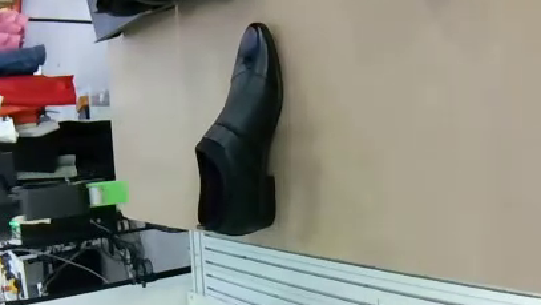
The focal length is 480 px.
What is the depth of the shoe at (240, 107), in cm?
61.6
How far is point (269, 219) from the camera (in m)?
0.623
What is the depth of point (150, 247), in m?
2.968
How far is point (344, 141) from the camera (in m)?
0.534
